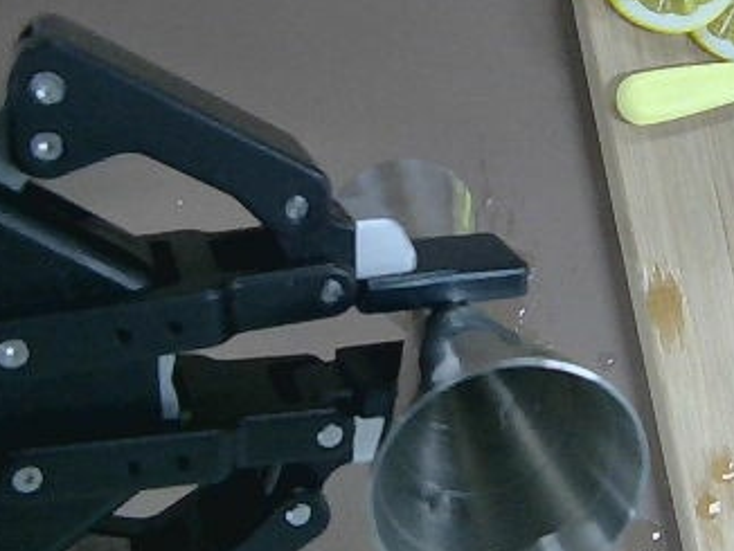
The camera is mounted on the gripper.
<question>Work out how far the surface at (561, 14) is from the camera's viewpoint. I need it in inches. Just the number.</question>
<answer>17.7</answer>
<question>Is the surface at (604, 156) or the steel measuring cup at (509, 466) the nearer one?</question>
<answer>steel measuring cup at (509, 466)</answer>
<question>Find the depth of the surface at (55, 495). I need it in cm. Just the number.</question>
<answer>20.0</answer>
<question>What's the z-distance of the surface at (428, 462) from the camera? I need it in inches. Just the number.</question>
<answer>7.7</answer>
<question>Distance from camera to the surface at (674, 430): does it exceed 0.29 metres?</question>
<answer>yes</answer>
